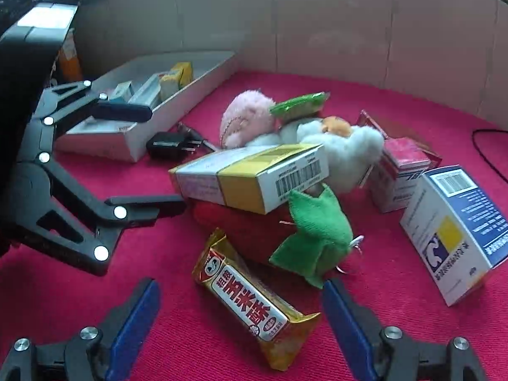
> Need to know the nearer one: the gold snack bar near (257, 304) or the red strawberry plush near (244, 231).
The gold snack bar.
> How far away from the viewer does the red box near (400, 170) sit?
Roughly 15.3 centimeters.
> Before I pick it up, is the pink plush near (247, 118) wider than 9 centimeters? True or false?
False.
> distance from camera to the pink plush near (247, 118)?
Roughly 20.6 centimeters.
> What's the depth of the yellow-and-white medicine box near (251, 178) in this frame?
Roughly 12.2 centimeters.
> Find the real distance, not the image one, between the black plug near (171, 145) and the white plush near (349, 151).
Roughly 16.7 centimeters.
